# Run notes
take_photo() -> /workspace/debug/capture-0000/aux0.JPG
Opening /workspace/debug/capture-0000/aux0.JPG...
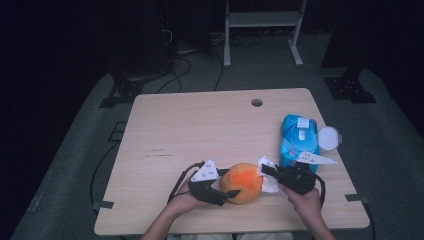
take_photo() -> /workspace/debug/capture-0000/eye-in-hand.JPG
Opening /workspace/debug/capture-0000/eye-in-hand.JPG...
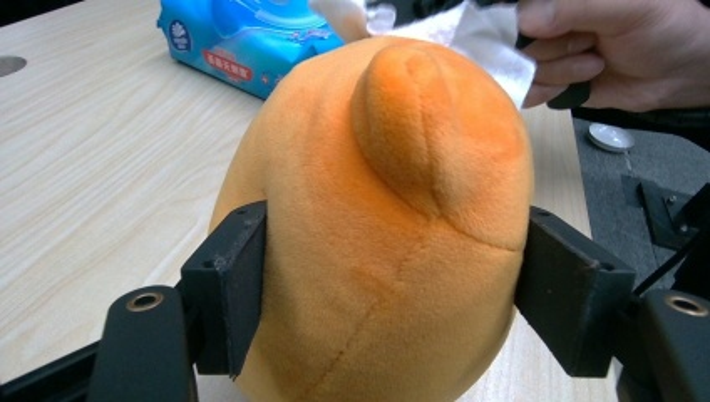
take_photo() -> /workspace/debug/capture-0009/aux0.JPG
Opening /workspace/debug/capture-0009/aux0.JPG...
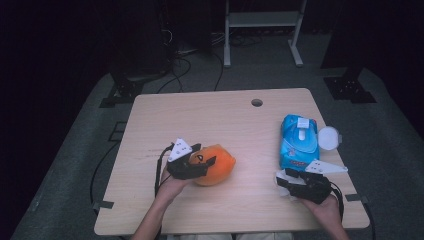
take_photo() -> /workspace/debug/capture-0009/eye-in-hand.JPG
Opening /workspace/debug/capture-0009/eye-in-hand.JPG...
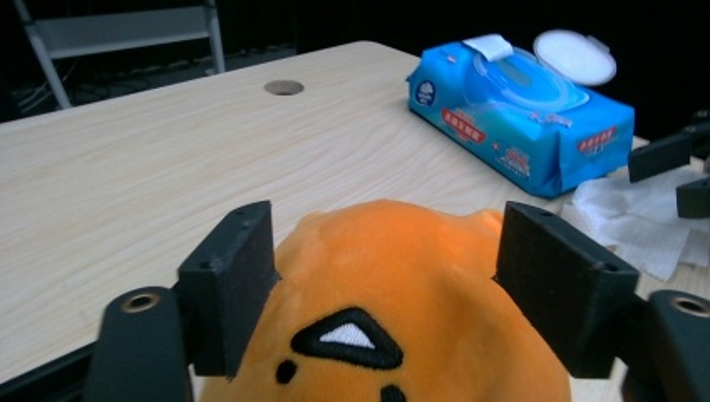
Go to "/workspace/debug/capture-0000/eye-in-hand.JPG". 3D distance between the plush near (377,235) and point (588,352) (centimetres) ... 5
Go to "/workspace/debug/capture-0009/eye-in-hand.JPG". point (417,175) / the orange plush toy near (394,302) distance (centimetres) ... 25
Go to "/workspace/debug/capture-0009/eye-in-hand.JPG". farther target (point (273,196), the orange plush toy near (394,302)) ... point (273,196)
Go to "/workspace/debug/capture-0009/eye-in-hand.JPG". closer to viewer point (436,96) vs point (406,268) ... point (406,268)
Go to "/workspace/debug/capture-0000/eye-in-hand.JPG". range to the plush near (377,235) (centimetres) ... 7
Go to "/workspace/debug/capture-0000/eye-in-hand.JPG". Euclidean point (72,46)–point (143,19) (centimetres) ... 9
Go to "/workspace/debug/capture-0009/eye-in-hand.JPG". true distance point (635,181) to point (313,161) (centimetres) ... 25
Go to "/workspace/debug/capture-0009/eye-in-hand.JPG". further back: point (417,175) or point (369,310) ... point (417,175)
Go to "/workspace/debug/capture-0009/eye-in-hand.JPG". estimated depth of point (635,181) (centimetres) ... 26
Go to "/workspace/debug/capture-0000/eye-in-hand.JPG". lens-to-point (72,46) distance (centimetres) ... 37
